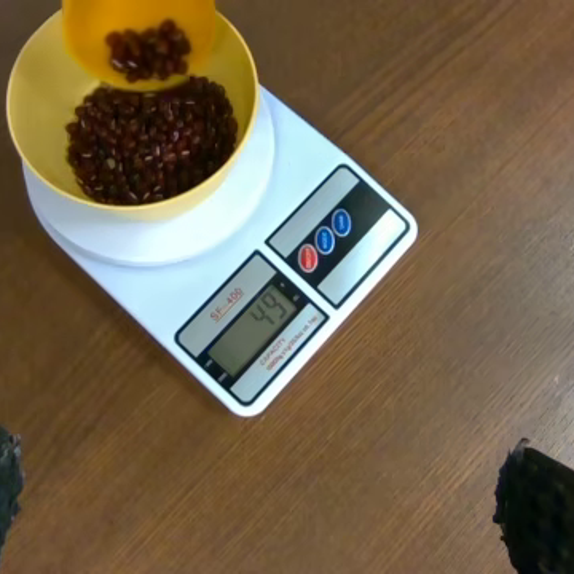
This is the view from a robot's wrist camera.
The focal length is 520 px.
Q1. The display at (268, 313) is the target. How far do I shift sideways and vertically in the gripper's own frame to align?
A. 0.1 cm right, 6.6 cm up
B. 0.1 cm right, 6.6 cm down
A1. B

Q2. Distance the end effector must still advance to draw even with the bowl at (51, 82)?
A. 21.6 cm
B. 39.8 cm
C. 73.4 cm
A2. A

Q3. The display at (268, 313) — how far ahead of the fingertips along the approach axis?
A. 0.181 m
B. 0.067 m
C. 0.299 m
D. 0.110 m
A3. A

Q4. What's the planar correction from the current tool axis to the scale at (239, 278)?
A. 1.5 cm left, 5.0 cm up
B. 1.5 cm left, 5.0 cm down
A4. B

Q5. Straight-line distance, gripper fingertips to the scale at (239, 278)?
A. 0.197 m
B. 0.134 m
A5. A

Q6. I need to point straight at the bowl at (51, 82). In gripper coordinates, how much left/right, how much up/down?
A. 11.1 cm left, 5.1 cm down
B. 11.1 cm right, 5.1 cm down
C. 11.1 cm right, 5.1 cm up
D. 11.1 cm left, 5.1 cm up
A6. D

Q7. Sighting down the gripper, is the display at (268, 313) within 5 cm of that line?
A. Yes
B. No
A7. B

